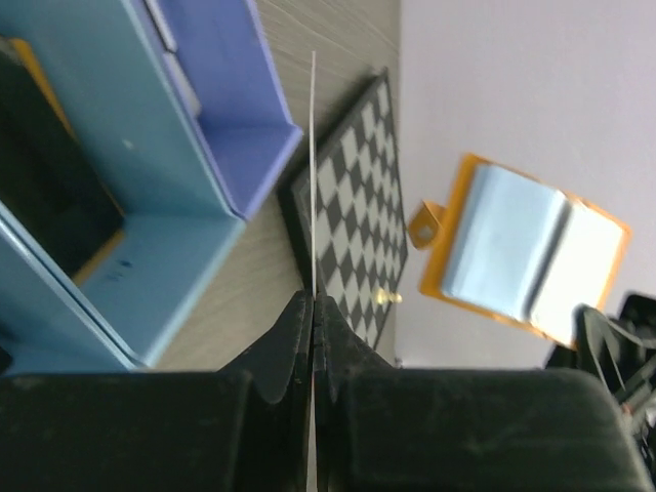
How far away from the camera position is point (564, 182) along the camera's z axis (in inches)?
27.16

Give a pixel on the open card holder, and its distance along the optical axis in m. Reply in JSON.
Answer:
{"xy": [525, 246], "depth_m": 0.308}

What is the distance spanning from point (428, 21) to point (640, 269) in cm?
50.8

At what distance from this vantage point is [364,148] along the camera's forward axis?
0.517m

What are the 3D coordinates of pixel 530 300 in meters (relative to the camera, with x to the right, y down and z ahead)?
(0.141, 0.038, 0.310)

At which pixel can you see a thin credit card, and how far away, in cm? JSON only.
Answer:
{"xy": [313, 154], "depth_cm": 39.3}

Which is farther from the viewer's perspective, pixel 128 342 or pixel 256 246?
pixel 256 246

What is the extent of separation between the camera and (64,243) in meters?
0.174

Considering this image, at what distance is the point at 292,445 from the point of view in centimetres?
6.0

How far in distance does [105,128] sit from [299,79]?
256 mm

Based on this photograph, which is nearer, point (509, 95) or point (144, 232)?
point (144, 232)

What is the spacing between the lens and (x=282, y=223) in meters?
0.385

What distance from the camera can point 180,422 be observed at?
0.031 meters

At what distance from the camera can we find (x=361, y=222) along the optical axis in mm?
521

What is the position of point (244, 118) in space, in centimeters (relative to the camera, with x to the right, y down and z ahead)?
(-4.7, -7.1, 24.5)

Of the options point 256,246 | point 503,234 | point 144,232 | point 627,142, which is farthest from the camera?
point 627,142

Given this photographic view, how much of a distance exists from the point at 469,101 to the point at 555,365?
49.1 centimetres

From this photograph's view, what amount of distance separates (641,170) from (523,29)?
0.896ft

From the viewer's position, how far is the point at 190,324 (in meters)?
0.280
